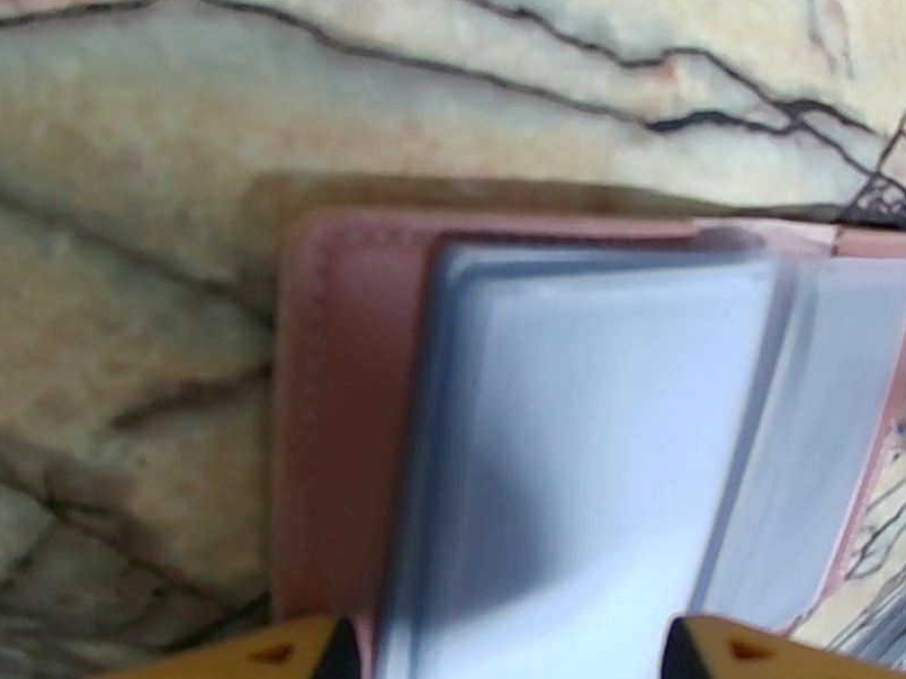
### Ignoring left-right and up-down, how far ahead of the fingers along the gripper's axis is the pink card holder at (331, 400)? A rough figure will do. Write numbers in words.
five millimetres

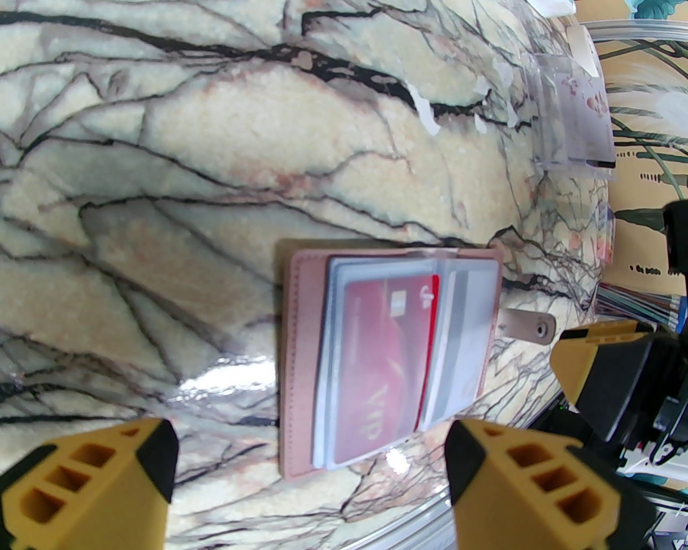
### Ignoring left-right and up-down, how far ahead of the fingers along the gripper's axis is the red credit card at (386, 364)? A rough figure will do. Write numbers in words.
fifty millimetres

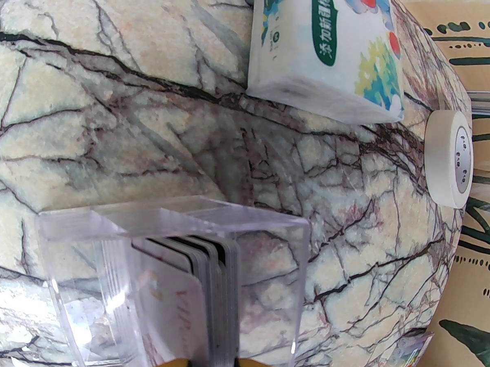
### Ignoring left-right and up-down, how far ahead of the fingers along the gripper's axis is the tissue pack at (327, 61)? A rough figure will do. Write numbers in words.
sixty-three millimetres

